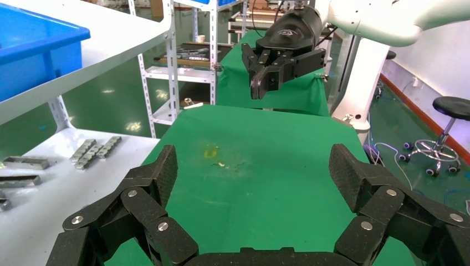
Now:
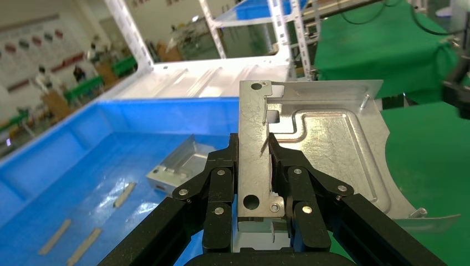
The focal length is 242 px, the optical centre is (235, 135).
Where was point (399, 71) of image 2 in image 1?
[285, 89]
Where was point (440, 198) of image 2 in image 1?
[248, 176]
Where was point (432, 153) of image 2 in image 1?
[261, 145]
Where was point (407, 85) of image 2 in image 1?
[288, 102]
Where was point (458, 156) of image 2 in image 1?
[277, 150]
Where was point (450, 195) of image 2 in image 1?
[256, 175]
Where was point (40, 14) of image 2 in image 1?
out of view
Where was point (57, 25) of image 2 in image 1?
out of view
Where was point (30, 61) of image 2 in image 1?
out of view
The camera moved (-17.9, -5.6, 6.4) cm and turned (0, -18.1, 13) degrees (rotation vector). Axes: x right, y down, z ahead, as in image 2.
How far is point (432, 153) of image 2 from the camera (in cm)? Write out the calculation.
Same point in image 1: (261, 145)
Lens distortion: small
Without the rotation = (261, 145) rotated by (0, 18.1, -13) degrees = (345, 130)
Parallax in x = 345 - 432 = -87 px
Pixels from centre = 345 - 235 = 110 px
Depth = (focal length * move right - pixels from centre * move ahead) / parallax = (242 * (-17.9) - 110 * 6.4) / (-87) = (-4331.8 - 704) / (-87) = -5035.8 / (-87) = 57.9 cm
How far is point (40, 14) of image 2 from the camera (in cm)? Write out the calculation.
Same point in image 1: out of view, so can't triangulate
Depth by eye ~ 433.8 cm
